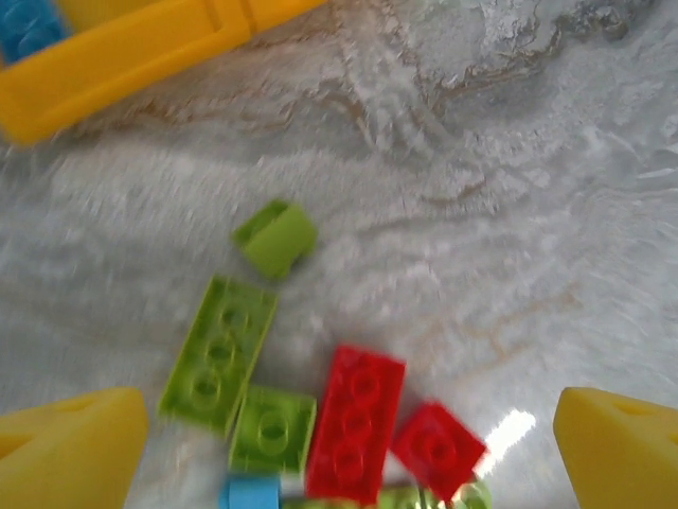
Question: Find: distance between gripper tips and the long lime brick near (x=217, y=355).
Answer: 0.105 m

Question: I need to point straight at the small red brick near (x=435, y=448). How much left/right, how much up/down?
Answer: 0.039 m right and 0.086 m down

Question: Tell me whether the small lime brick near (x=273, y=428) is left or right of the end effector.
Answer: left

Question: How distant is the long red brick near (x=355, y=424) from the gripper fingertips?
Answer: 0.098 m

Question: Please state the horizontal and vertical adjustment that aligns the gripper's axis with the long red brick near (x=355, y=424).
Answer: 0.003 m right and 0.074 m down

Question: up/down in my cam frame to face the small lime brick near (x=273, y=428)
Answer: down

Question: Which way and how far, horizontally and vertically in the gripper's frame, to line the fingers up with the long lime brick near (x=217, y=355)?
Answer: 0.058 m left and 0.046 m down

